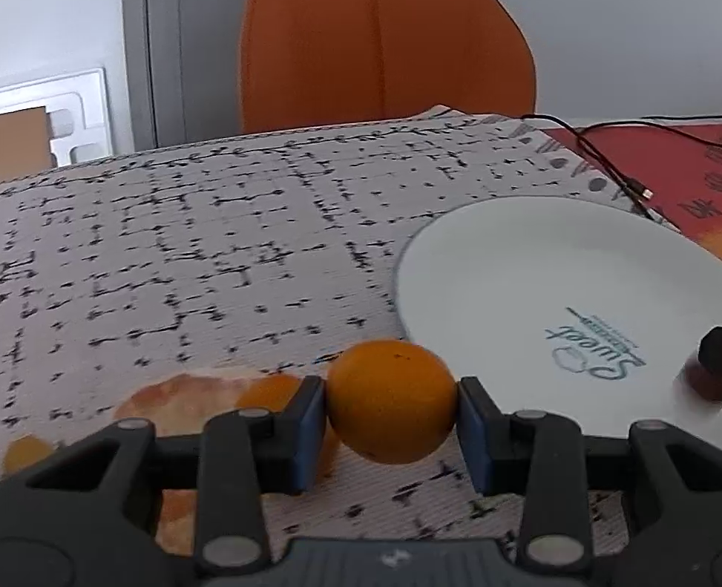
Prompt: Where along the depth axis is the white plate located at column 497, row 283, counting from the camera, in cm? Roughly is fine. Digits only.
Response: 29

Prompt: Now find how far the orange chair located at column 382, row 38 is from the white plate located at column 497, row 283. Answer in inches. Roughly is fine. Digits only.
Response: 23

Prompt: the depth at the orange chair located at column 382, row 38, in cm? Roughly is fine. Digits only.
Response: 73

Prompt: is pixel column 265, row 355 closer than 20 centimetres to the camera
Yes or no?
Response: No

